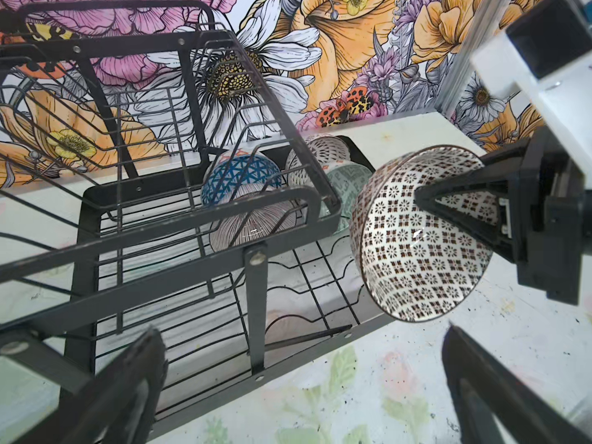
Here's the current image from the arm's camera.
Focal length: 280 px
Q: Is the bowl located at (422, 262) still farther away than 7.4 centimeters along the line the tool tip is pointing?
a: Yes
b: No
A: a
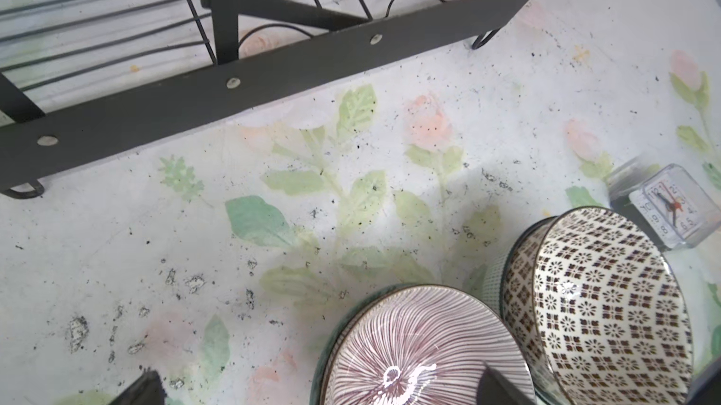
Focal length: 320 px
Q: Is the dish rack located at (66, 48) still farther away than 40 centimeters along the line the tool tip is pointing?
a: Yes
b: No
A: b
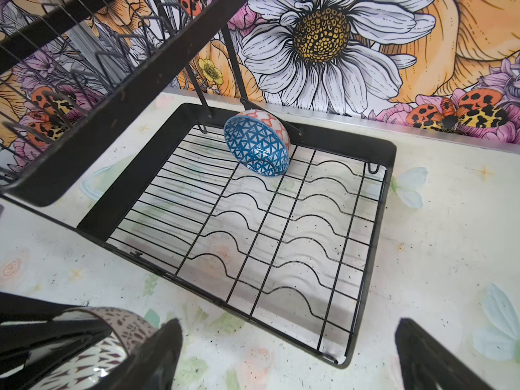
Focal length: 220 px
Q: Is the dish rack located at (268, 244) still farther away than 30 centimeters along the line the tool tip is pointing?
a: Yes
b: No
A: b
